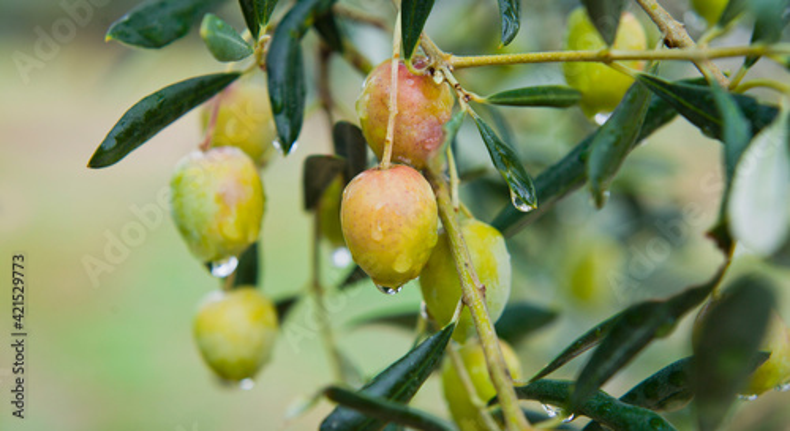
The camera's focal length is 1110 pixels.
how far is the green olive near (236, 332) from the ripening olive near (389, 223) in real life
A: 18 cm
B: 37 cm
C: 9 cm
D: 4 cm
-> C
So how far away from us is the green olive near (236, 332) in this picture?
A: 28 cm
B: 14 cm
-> A
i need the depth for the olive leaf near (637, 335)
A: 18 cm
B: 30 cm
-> A
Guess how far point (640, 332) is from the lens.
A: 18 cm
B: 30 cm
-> A
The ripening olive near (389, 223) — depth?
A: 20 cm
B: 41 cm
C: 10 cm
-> A
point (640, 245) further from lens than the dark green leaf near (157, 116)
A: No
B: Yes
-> B
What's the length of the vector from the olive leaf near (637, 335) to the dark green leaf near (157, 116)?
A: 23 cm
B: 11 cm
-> B
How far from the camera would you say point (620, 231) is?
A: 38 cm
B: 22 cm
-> A
